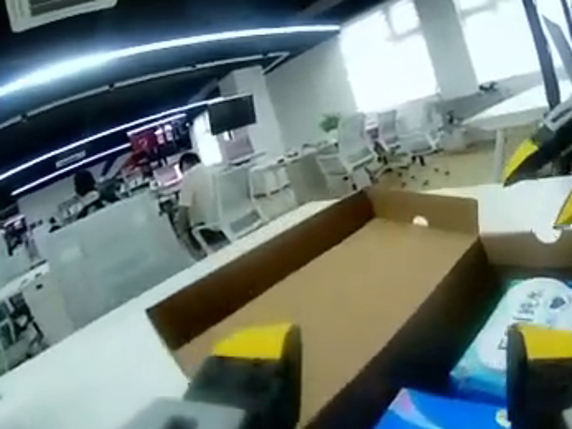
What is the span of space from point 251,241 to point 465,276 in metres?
0.771

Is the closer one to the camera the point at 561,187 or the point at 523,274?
the point at 523,274

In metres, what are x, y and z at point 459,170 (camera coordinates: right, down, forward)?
(1.832, -0.456, 3.338)

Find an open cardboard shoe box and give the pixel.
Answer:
(340, 304)

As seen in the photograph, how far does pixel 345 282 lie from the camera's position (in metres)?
0.315

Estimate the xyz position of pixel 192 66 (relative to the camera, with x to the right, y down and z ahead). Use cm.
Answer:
(-155.1, -211.3, 480.6)

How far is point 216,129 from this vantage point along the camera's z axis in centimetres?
354.3

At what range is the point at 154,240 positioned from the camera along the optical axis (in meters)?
1.098

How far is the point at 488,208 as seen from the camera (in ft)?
1.906

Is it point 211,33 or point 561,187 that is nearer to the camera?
point 561,187

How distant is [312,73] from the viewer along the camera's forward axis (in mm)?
5647

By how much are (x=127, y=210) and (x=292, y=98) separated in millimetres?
5446

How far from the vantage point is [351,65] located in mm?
5212

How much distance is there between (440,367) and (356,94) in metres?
5.554

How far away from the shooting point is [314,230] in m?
0.385

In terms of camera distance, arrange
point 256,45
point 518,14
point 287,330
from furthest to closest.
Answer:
point 256,45 > point 518,14 > point 287,330

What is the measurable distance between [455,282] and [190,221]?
275.8 centimetres

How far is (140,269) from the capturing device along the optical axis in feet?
3.440
